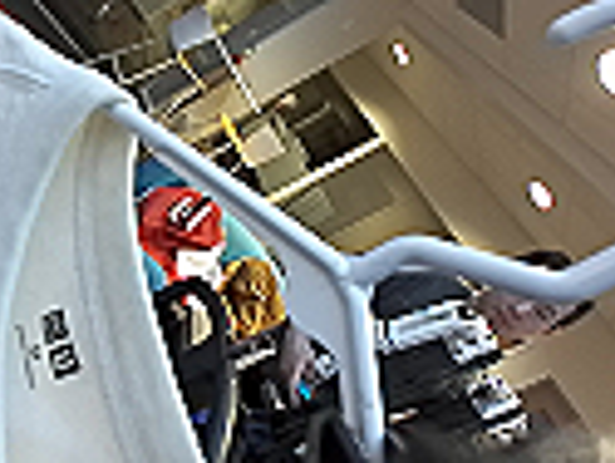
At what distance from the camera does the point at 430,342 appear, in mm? 968
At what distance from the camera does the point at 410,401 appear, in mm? 978
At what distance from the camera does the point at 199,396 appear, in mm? 703
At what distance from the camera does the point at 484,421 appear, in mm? 1039
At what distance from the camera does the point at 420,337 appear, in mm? 935
